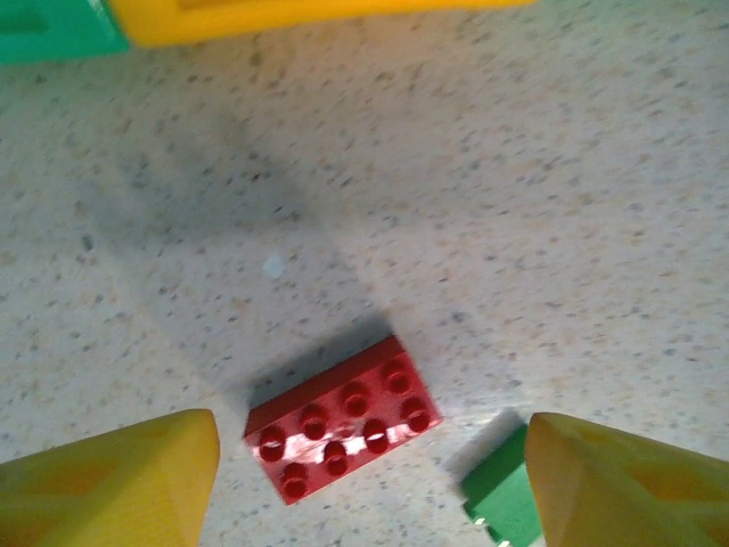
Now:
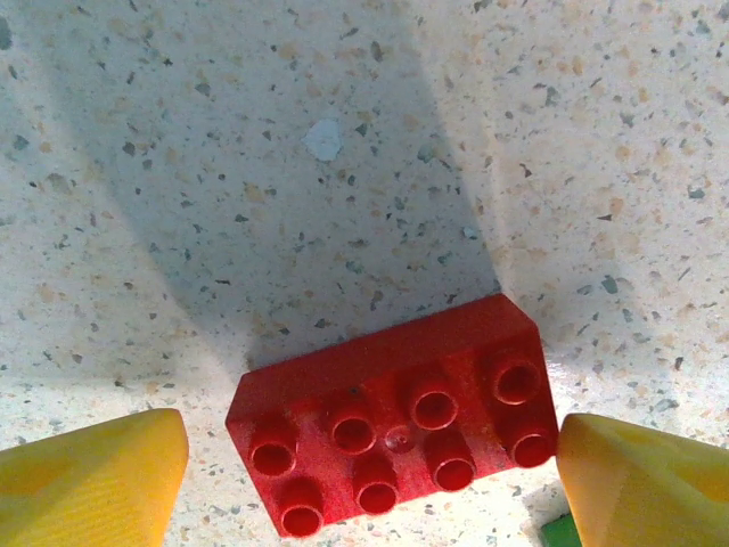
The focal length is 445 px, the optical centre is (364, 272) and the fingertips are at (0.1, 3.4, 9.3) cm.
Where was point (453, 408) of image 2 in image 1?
[370, 405]
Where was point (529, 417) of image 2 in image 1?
[414, 403]
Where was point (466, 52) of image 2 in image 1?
[343, 208]
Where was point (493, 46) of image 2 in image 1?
[356, 203]
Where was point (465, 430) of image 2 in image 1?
[380, 417]
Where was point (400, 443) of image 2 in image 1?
[345, 432]
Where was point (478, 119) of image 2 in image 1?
[357, 240]
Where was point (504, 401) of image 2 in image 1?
[394, 395]
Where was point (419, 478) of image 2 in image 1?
[360, 451]
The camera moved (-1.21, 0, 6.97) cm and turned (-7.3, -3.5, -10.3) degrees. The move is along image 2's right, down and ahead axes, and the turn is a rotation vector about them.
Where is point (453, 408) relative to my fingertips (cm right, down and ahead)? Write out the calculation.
Same point in image 1: (370, 405)
Lens distortion: small
Without the rotation = (370, 405) rotated by (7.3, 3.5, 10.3) degrees = (378, 347)
Disparity in x = 378 − 453 = -75 px
Pixels from centre = 378 − 364 = 14 px
Depth = (focal length × move right − pixels from centre × move ahead) / disparity = (445 × (-1.21) − 14 × 6.97) / (-75) = (-538.45 − 97.58) / (-75) = -636.03 / (-75) = 8.5 cm
Right of the camera = (x − centre x) × depth / focal length = (453 − 364) × 8.5 / 445 = 1.7 cm
Down from the camera = (y − centre y) × depth / focal length = (408 − 272) × 8.5 / 445 = 2.6 cm
From the fingertips = (right, down, depth) − fingertips = (1.7, 2.6, 8.5) − (0.1, 3.4, 9.3) = (1.6, -0.8, -0.8) cm
Between the fingers? maybe
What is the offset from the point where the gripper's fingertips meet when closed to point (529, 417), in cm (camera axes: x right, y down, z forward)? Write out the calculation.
Same point in image 1: (414, 403)
Lens distortion: small
Without the rotation = (414, 403) rotated by (7.3, 3.5, 10.3) degrees = (421, 353)
Disparity in x = 421 − 529 = -108 px
Pixels from centre = 421 − 364 = 57 px
Depth = (focal length × move right − pixels from centre × move ahead) / disparity = (445 × (-1.21) − 57 × 6.97) / (-108) = (-538.45 − 397.29) / (-108) = -935.74 / (-108) = 8.7 cm
Right of the camera = (x − centre x) × depth / focal length = (529 − 364) × 8.7 / 445 = 3.2 cm
Down from the camera = (y − centre y) × depth / focal length = (417 − 272) × 8.7 / 445 = 2.8 cm
From the fingertips = (right, down, depth) − fingertips = (3.2, 2.8, 8.7) − (0.1, 3.4, 9.3) = (3.1, -0.6, -0.6) cm
Between the fingers? maybe
